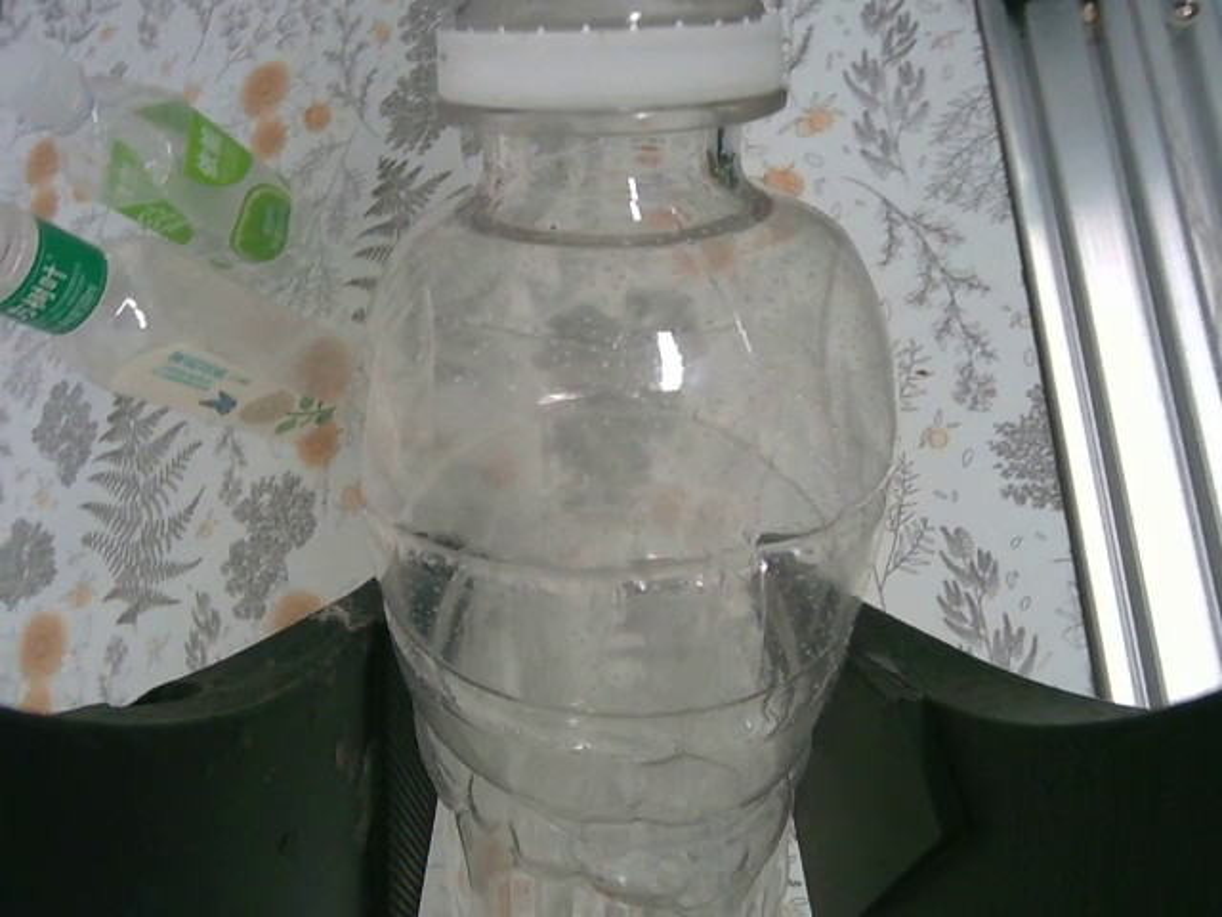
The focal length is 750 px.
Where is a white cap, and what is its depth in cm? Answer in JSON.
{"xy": [44, 86], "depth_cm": 32.3}
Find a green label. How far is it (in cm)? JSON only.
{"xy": [62, 291], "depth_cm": 28.0}
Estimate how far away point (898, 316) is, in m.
0.342
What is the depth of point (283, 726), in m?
0.070
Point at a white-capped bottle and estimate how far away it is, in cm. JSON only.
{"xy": [138, 148], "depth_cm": 36.0}
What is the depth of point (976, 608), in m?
0.310
